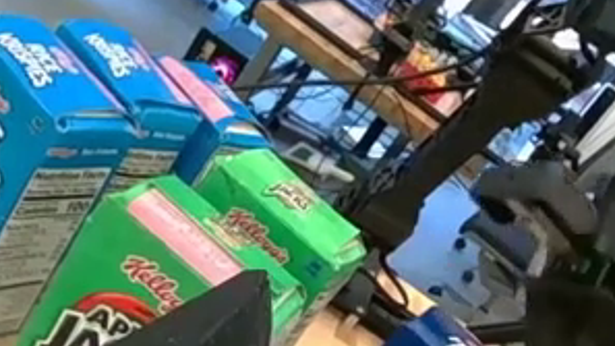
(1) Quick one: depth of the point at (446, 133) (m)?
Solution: 0.675
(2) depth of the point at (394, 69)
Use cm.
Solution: 216.5
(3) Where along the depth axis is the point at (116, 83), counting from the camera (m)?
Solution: 0.303
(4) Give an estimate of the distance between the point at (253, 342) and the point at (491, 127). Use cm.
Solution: 58.3
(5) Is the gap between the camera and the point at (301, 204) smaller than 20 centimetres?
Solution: No.
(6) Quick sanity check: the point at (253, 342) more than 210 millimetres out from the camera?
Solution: No.
